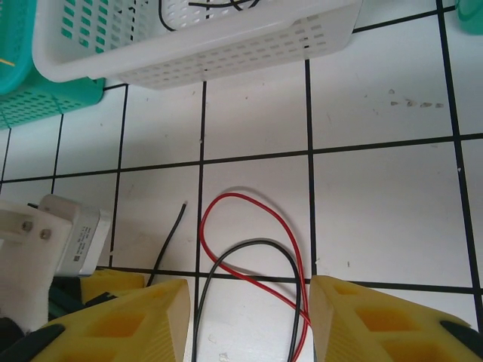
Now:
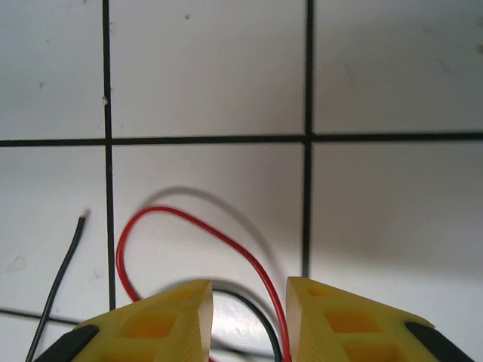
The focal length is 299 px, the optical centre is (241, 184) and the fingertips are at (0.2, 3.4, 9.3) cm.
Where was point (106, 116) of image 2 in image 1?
[201, 149]
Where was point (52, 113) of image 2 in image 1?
[170, 150]
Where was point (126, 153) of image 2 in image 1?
[210, 168]
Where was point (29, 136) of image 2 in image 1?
[156, 163]
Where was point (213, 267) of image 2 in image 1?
[258, 231]
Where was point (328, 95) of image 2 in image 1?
[319, 129]
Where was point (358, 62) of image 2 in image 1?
[333, 113]
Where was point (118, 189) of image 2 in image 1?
[205, 189]
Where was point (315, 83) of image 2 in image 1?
[312, 124]
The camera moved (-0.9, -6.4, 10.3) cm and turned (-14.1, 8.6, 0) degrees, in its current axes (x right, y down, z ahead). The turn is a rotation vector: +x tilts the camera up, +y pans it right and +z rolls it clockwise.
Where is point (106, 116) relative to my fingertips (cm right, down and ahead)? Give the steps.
Same point in image 1: (201, 149)
Lens distortion: small
Corrected for the turn = (201, 149) rotated by (14.1, -8.6, 0) degrees = (150, 68)
Shift in y = 68 − 116 = -48 px
Pixels from centre = 68 − 184 = -116 px
Depth = (focal length × move down − pixels from centre × move ahead) ÷ shift = (299 × (-6.4) − (-116) × 10.3) ÷ (-48) = (-1913.6 − (-1194.8)) ÷ (-48) = -718.8 ÷ (-48) = 15.0 cm
Right of the camera = (x − centre x) × depth ÷ focal length = (106 − 241) × 15.0 ÷ 299 = -6.8 cm
Down from the camera = (y − centre y) × depth ÷ focal length = (116 − 184) × 15.0 ÷ 299 = -3.4 cm
From the fingertips = (right, down, depth) − fingertips = (-6.8, -3.4, 15.0) − (0.2, 3.4, 9.3) = (-7.0, -6.8, 5.7) cm
Between the fingers? no
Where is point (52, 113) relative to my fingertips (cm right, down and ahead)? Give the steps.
Same point in image 1: (170, 150)
Lens distortion: small
Corrected for the turn = (170, 150) rotated by (14.1, -8.6, 0) degrees = (114, 68)
Shift in x = 114 − 52 = 62 px
Pixels from centre = 114 − 241 = -127 px
Depth = (focal length × move right − pixels from centre × move ahead) ÷ shift = (299 × (-0.9) − (-127) × 10.3) ÷ 62 = (-269.1 − (-1308.1)) ÷ 62 = 1039 ÷ 62 = 16.8 cm
Right of the camera = (x − centre x) × depth ÷ focal length = (52 − 241) × 16.8 ÷ 299 = -10.6 cm
Down from the camera = (y − centre y) × depth ÷ focal length = (113 − 184) × 16.8 ÷ 299 = -4.0 cm
From the fingertips = (right, down, depth) − fingertips = (-10.6, -4.0, 16.8) − (0.2, 3.4, 9.3) = (-10.8, -7.4, 7.5) cm
Between the fingers? no
